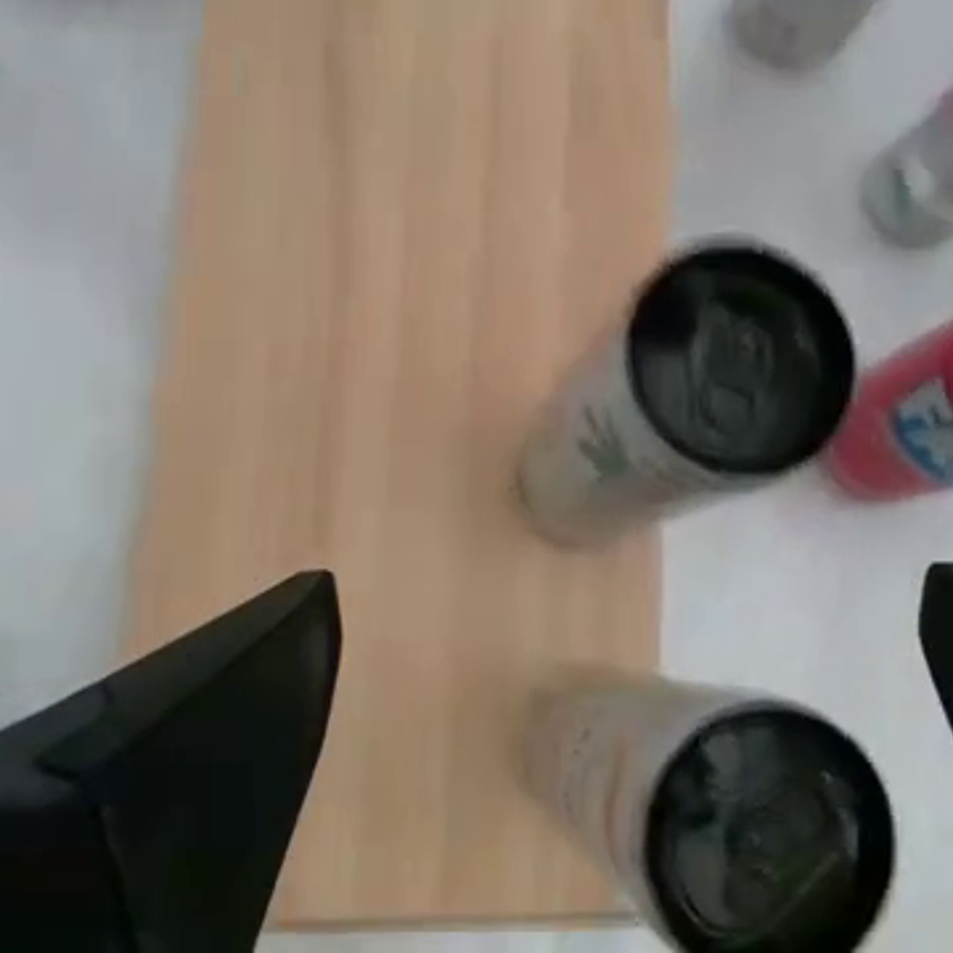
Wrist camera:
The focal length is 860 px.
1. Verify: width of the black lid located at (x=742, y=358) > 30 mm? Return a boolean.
True
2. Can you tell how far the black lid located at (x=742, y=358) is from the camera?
Around 7.5 in
